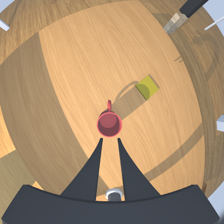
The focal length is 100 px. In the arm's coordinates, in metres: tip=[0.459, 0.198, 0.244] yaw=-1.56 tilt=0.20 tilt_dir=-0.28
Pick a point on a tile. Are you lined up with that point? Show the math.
Tile: at (147, 87)
Going straight down, the gripper lands at: (106, 118)
Offset right in the image: about 0.161 m
Offset up in the image: about 0.122 m
Image right, in the arm's axes = (cos(yaw), sin(yaw)) = (cos(-1.56), sin(-1.56)) = (0.011, -1.000)
Image up, in the arm's axes = (-sin(yaw), cos(yaw)) = (1.000, 0.011)
Move = offset right * image right + offset up * image up = 0.161 * (0.011, -1.000) + 0.122 * (1.000, 0.011) = (0.124, -0.160) m
New position = tip + move = (0.459, 0.198) + (0.124, -0.160) = (0.583, 0.038) m
Length of the move = sqrt(0.124^2 + (-0.160)^2) = 0.202 m
Lined up (within 0.02 m)? 0.202 >= 0.02, so no
